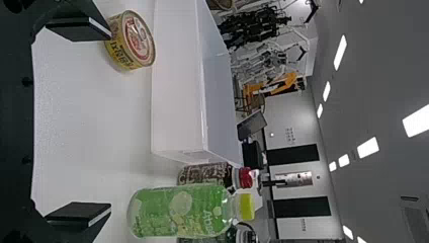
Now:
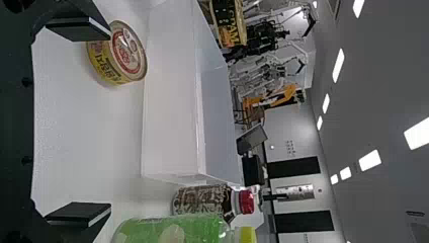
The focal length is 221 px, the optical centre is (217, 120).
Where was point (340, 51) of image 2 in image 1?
[342, 38]
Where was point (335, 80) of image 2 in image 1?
[336, 68]
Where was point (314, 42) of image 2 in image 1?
[316, 28]
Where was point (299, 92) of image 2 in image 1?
[300, 80]
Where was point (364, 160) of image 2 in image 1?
[362, 147]
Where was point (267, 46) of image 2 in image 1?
[268, 32]
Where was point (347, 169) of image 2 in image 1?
[345, 156]
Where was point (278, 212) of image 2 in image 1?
[277, 197]
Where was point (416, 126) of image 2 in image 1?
[415, 113]
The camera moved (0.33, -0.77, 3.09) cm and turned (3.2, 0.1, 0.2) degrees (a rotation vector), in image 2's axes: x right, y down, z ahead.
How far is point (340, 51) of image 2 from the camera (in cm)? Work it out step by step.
Match in image 1: (342, 38)
Lens distortion: small
Without the rotation = (342, 38) rotated by (-3.2, -0.1, -0.2) degrees = (339, 51)
Shift in x = 339 - 340 = -1 px, too small to triangulate
Depth by eye ≈ 506.1 cm
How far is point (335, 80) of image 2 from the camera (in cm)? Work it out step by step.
Match in image 1: (336, 68)
Lens distortion: small
Without the rotation = (336, 68) rotated by (-3.2, -0.1, -0.2) degrees = (334, 81)
Shift in x = 334 - 335 = -1 px, too small to triangulate
Depth by eye ≈ 568.8 cm
